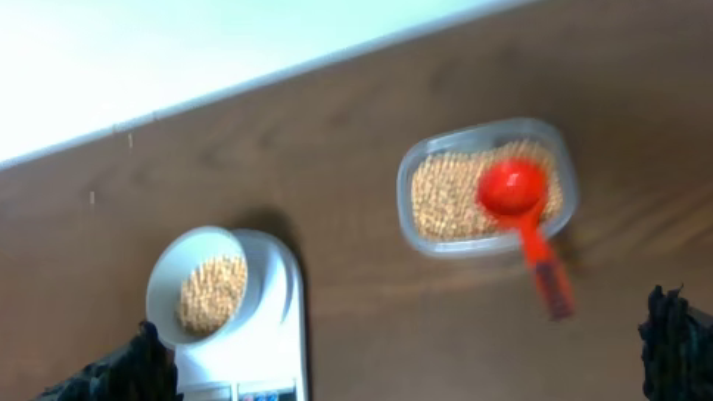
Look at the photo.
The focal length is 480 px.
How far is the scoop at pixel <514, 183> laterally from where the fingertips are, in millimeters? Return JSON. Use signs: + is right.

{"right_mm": 116}

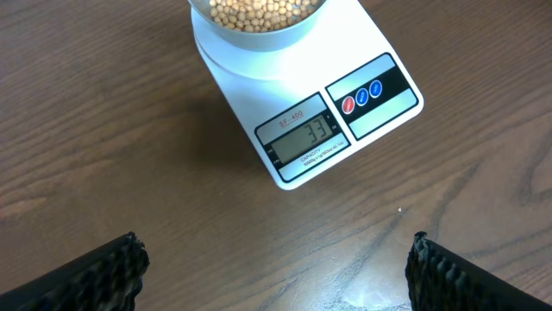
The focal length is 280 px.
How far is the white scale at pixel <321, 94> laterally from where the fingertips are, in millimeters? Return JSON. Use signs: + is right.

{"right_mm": 38}

